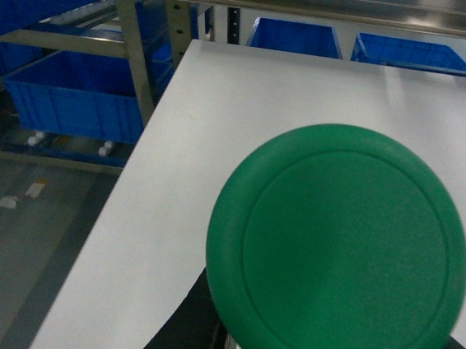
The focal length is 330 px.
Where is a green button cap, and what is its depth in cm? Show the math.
Location: (339, 240)
Edges: (207, 240), (465, 240)
Span in pixels = 465 - 207 = 258 px
Real span ≈ 5.2 cm
Distance from the camera = focal length · real span / span in pixels = 330 · 5.2 / 258 = 6.7 cm
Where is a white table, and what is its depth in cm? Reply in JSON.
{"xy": [261, 93], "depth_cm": 48.7}
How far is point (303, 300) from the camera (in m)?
0.064
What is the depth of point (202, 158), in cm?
39.4
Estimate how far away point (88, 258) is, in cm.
29.9
